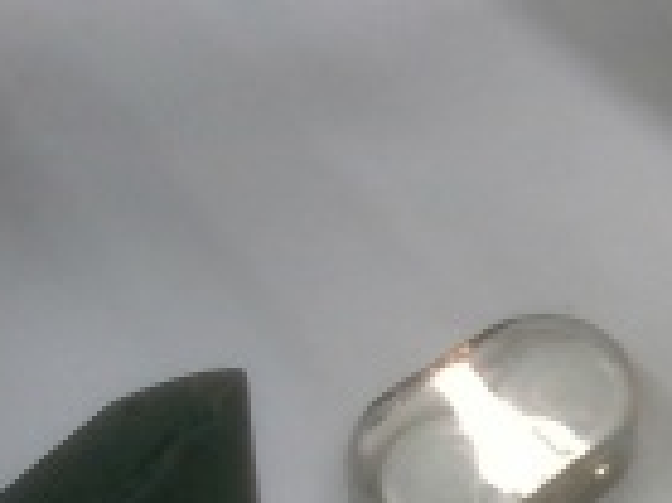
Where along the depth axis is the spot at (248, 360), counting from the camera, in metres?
0.256 m.
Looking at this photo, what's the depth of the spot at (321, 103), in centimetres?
31.6 cm.
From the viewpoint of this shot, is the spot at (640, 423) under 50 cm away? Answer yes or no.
Yes.
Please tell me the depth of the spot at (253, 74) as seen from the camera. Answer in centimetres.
33.0 cm.
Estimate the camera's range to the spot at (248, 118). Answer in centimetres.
31.7 cm.
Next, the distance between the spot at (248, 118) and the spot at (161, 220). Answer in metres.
0.043 m.
